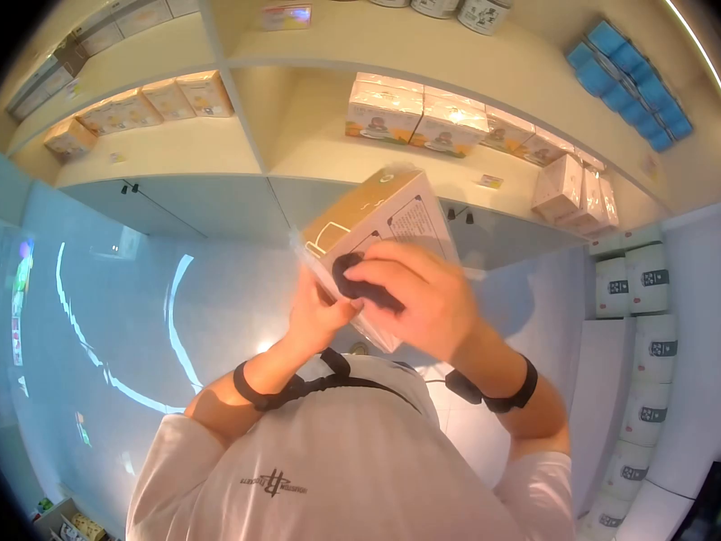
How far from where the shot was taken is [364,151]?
693 mm

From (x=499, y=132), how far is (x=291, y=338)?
737mm

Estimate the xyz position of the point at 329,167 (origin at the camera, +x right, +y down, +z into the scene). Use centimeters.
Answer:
(-8.3, -26.8, 69.1)

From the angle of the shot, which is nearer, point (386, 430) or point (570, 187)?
point (386, 430)

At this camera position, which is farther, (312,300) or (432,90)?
(432,90)

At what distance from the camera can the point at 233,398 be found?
1.045ft

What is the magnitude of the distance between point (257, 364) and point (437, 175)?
24.26 inches

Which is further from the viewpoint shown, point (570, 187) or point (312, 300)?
point (570, 187)

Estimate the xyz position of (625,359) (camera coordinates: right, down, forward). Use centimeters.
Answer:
(164.3, 54.0, 105.8)

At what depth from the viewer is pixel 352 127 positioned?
63.4cm

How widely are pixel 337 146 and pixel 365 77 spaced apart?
20.3 cm

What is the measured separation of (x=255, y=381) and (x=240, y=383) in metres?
0.029

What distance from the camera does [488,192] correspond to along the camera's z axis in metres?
0.693

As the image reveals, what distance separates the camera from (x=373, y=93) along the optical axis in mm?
539

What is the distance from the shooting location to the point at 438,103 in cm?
55.2

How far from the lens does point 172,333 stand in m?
1.833

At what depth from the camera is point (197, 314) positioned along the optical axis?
1.588 m

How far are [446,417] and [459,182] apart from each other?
4.569ft

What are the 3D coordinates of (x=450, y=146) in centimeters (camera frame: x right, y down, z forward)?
(23.3, -33.0, 65.7)

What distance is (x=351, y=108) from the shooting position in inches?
22.03

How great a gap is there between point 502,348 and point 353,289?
16.6 cm
